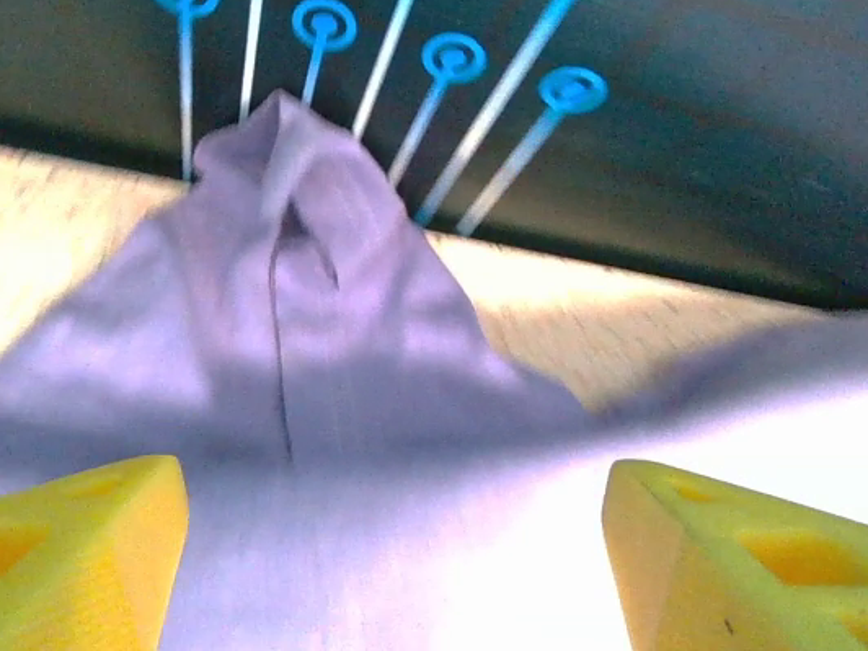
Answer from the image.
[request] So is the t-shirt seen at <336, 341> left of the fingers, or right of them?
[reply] For the t-shirt seen at <336, 341>, it's left.
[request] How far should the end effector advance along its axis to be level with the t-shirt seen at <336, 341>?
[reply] 0.119 m.
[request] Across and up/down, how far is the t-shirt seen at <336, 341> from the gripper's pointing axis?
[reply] Move 0.020 m to the left and 0.055 m down.
